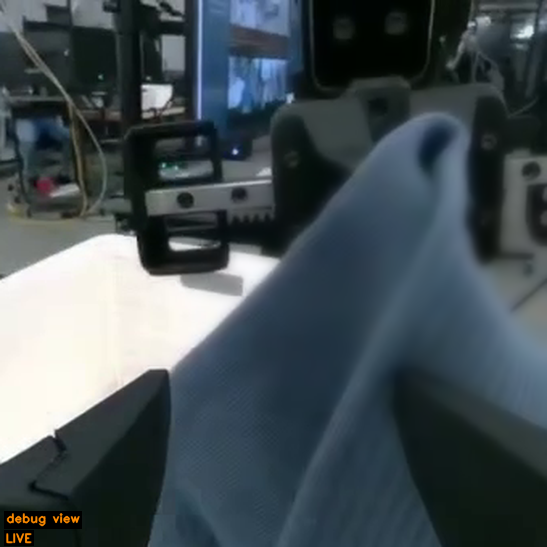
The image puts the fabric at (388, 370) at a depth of 4 in.
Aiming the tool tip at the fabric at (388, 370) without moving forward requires 1 in right and 0 in up.
